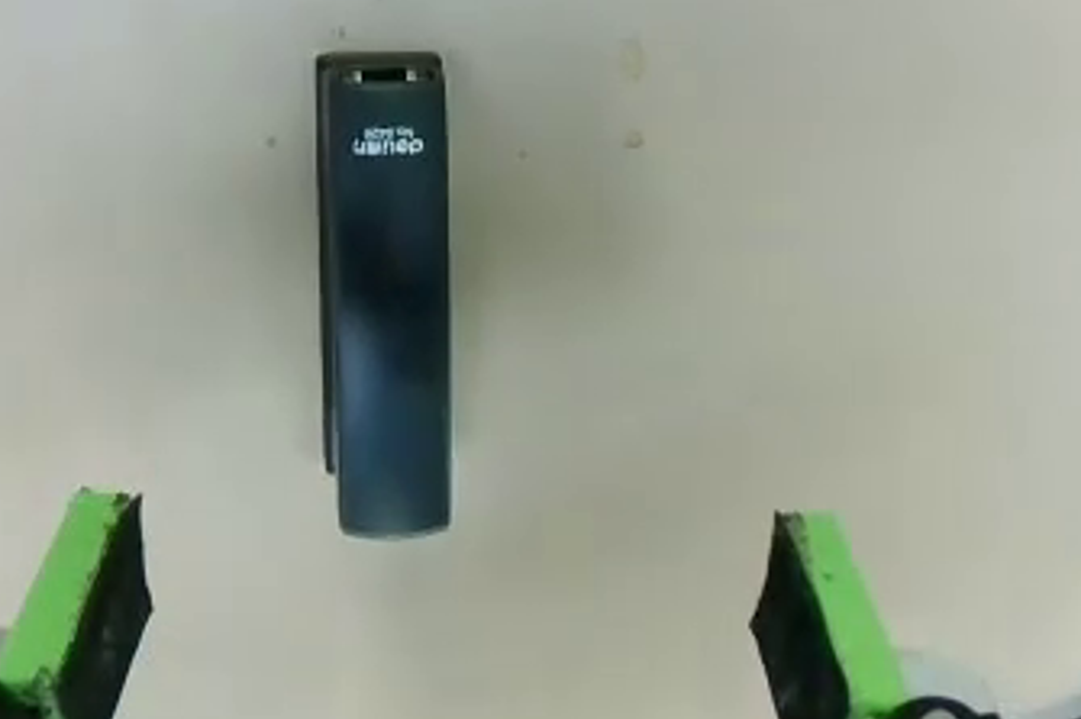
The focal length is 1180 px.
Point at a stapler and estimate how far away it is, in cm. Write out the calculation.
Position in the image: (388, 298)
Edges: (380, 52), (388, 535)
Size in the image = √((388 - 380)² + (535 - 52)²) = 483 px
Actual size ≈ 11.5 cm
Depth = focal length × actual size / size in the image = 1180 × 11.5 / 483 = 28.1 cm
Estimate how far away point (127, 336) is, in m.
0.31
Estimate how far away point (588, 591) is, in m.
0.32
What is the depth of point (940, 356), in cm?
30.2
